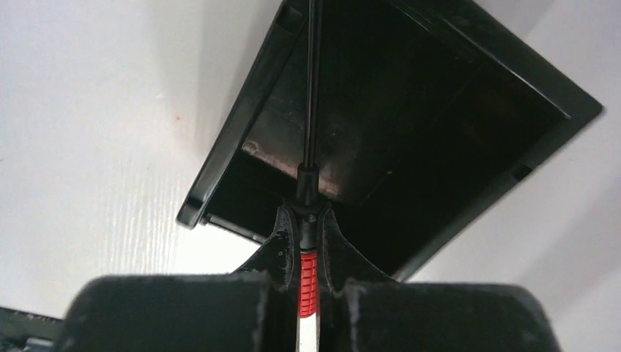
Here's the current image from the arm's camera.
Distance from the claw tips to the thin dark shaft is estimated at 7 cm.
